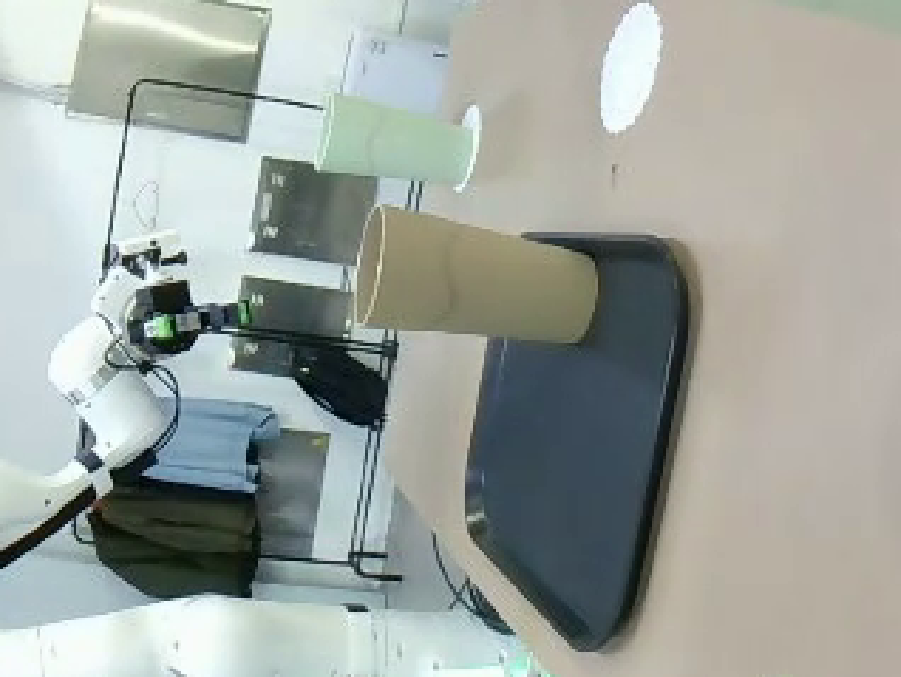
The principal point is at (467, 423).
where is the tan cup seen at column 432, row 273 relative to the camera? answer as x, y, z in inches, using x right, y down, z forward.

(-0.9, -3.9, 26.0)

